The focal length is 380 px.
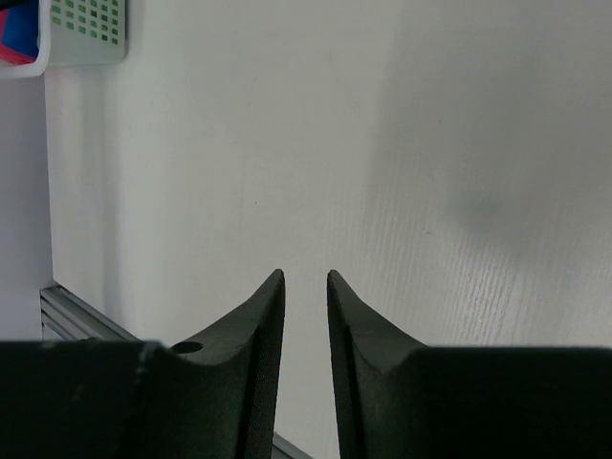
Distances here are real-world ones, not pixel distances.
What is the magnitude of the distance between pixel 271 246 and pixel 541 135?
9.33 inches

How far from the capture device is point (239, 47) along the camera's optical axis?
358 millimetres

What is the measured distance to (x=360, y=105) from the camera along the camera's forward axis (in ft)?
0.954

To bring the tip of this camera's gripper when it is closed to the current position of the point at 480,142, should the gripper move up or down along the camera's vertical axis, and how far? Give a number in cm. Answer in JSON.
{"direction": "up", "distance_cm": 7.2}

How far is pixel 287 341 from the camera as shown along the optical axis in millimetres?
367

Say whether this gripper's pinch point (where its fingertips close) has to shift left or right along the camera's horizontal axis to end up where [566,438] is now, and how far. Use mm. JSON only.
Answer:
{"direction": "right", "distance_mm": 23}

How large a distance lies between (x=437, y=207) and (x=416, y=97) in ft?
0.262

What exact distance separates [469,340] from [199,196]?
30.4 cm

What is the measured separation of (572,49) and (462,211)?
0.110m

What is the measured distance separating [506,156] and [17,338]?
88.7cm

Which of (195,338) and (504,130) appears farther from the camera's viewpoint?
(504,130)

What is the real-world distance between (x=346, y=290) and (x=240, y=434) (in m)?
0.059

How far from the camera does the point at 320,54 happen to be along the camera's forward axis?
0.307 metres

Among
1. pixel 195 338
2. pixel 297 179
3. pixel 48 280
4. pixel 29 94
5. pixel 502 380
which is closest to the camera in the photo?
pixel 502 380

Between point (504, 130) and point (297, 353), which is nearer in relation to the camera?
point (504, 130)

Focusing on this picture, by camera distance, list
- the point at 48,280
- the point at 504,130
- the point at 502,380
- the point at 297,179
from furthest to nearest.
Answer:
the point at 48,280
the point at 297,179
the point at 504,130
the point at 502,380

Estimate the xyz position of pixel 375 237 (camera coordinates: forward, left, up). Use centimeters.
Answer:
(29.7, -5.3, -0.8)

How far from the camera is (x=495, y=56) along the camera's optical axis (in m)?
0.233

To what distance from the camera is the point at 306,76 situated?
1.042ft

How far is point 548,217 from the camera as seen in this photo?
22.6 cm

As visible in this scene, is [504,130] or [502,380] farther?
[504,130]

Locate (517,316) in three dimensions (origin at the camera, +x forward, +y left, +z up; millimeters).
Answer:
(242, -137, -59)

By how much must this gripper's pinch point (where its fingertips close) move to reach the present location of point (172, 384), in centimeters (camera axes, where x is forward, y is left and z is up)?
(-11.3, 1.2, 0.1)

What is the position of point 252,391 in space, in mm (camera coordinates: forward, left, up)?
(63, 9, -28)

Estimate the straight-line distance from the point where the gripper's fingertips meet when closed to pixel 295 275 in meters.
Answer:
0.203

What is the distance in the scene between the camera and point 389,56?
274 millimetres

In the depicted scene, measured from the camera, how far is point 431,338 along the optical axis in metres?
0.279
